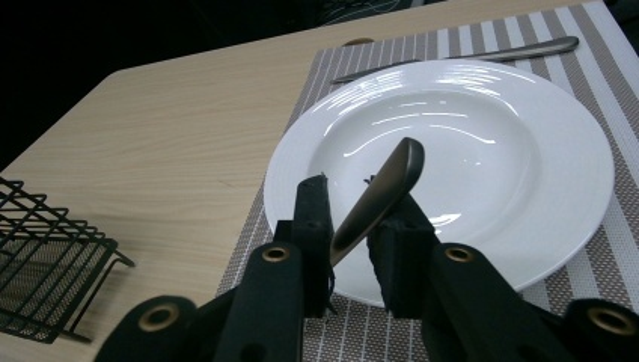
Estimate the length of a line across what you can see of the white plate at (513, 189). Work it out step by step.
Real size ~ 21.1 cm
Edge pixels: (295, 124), (608, 201)
Size in pixels = sqrt((608 - 295)**2 + (201 - 124)**2) = 322 px
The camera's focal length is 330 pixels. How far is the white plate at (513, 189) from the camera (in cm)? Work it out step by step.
Depth = focal length * real size / size in pixels = 330 * 21.1 / 322 = 21.6 cm
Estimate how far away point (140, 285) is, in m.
0.269
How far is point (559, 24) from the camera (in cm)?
31.5
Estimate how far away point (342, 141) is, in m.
0.276
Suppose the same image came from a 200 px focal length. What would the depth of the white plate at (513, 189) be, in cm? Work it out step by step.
Depth = focal length * real size / size in pixels = 200 * 21.1 / 322 = 13.1 cm
